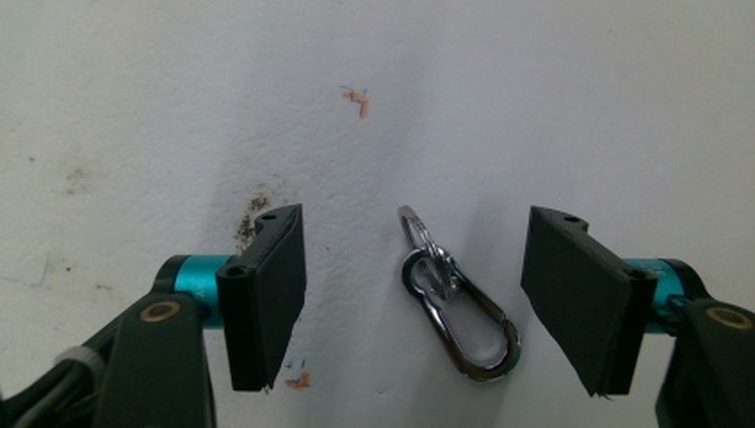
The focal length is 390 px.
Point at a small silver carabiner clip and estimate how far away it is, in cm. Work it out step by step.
Location: (428, 257)
Opposite edges: (401, 220), (503, 373)
Apparent size = √((503 - 401)² + (373 - 220)²) = 184 px
Actual size ≈ 6.1 cm
Distance = focal length × actual size / apparent size = 390 × 6.1 / 184 = 12.9 cm
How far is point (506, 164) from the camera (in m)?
0.130
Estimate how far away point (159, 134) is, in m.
0.138
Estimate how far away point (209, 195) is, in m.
0.136
